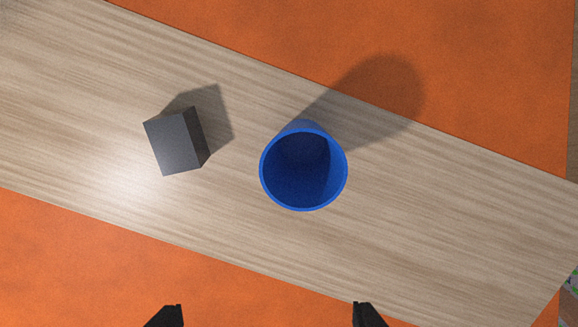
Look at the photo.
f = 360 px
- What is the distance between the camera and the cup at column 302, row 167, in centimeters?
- ~34.7 centimeters.
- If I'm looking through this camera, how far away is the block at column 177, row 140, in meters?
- ~0.314 meters.
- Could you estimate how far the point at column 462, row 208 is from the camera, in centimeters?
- ~36.7 centimeters.
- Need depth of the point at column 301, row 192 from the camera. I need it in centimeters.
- ~30.5 centimeters.
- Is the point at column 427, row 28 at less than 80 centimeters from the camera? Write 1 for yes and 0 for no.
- 1
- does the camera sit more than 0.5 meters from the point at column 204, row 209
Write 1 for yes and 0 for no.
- 0
